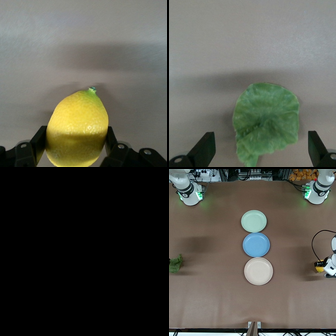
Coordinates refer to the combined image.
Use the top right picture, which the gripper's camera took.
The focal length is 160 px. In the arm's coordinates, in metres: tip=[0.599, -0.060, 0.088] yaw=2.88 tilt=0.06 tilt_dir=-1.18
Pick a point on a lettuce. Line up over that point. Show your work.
Lettuce: at (266, 122)
Where the gripper would land: (267, 109)
Error right in the image ≈ -0.003 m
Error up in the image ≈ -0.021 m
Image right, in the arm's axes = (cos(yaw), sin(yaw)) = (cos(2.88), sin(2.88)) = (-0.966, 0.259)
Image up, in the arm's axes = (-sin(yaw), cos(yaw)) = (-0.259, -0.966)
Move = error right · image right + error up · image up = -0.003 · (-0.966, 0.259) + (-0.021) · (-0.259, -0.966) = (0.008, 0.020) m
Goal = tip + move = (0.599, -0.060) + (0.008, 0.020) = (0.607, -0.040) m
Distance to move = √(0.008² + 0.020²) = 0.022 m
Lined up already (within 0.02 m)? 0.022 ≥ 0.02, so no
